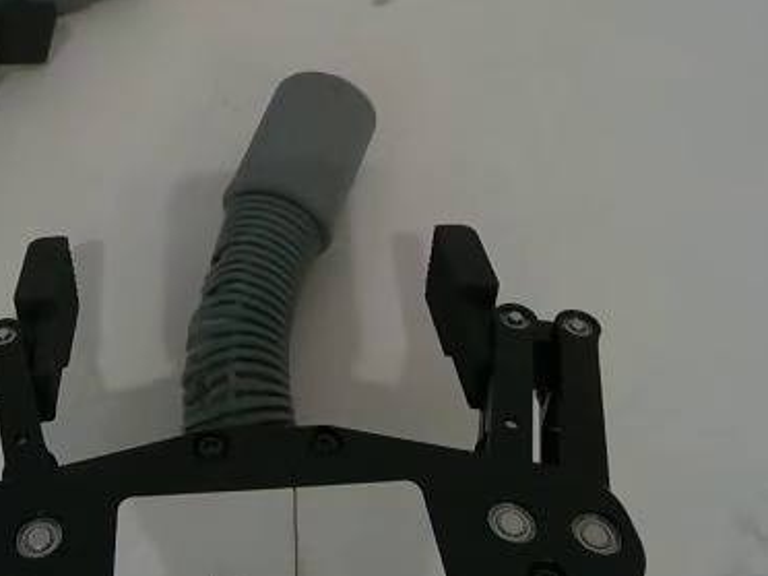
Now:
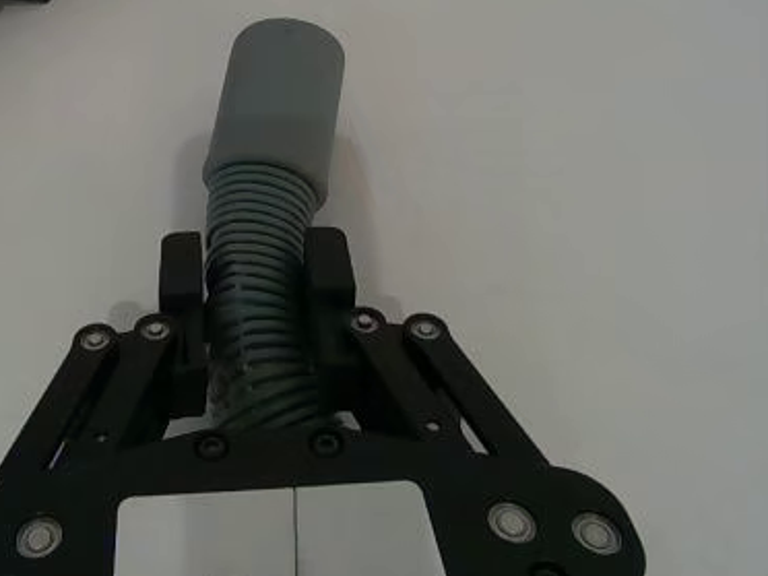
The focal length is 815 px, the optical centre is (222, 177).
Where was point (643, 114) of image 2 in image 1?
[572, 156]
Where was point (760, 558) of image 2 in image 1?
[677, 562]
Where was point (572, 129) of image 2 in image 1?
[508, 170]
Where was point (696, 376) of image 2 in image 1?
[619, 396]
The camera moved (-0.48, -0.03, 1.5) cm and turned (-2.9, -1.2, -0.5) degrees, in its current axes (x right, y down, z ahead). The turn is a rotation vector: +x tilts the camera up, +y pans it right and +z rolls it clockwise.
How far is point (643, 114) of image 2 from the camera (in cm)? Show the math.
Same point in image 1: (572, 156)
Lens distortion: small
Corrected for the turn = (572, 156) rotated by (2.9, 1.2, 0.5) degrees = (594, 117)
Disparity in x = 594 - 643 = -49 px
Pixels from centre = 594 - 222 = 372 px
Depth = (focal length * move right - pixels from centre * move ahead) / disparity = (815 * (-0.48) - 372 * 1.5) / (-49) = (-391.2 - 558) / (-49) = -949.2 / (-49) = 19.4 cm
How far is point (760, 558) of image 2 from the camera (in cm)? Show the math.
Same point in image 1: (677, 562)
Lens distortion: too large to triangulate
Estimated depth ~ 14.4 cm
